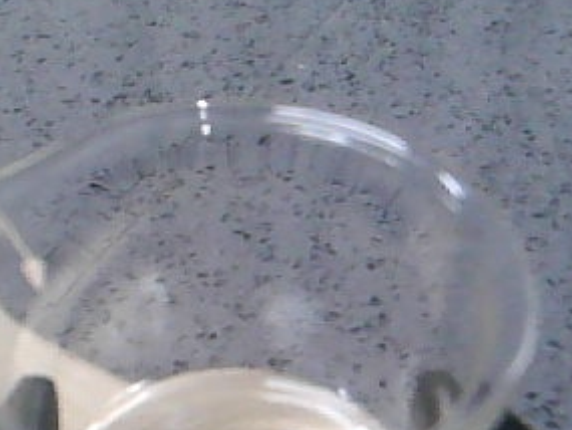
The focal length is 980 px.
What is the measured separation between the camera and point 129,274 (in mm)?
111

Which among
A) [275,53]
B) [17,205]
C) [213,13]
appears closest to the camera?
[17,205]

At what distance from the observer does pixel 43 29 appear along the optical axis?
0.29m

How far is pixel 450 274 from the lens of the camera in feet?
0.39

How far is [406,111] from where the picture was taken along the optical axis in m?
0.25

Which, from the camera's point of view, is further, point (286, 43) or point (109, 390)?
point (286, 43)

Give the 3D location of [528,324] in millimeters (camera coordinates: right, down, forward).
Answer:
(28, 13, 118)

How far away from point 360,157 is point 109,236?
0.04 meters

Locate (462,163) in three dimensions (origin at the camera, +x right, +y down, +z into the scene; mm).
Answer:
(40, -12, 227)

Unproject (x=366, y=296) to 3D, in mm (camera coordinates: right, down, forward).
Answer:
(10, 10, 122)

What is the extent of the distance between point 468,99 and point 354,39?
0.04 m

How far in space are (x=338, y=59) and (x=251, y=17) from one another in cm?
3.7

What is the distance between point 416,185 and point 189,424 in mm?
50

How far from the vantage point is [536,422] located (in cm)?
16.7

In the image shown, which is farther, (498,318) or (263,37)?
(263,37)

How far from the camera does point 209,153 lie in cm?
11.5

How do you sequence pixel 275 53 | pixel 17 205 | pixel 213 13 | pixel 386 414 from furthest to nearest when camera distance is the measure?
pixel 213 13
pixel 275 53
pixel 386 414
pixel 17 205

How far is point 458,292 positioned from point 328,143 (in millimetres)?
24

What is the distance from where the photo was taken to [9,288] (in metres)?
0.08

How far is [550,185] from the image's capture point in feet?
0.72

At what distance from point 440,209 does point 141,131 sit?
4.2 centimetres

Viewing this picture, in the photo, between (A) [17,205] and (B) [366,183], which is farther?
(B) [366,183]

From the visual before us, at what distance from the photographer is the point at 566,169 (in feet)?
0.73
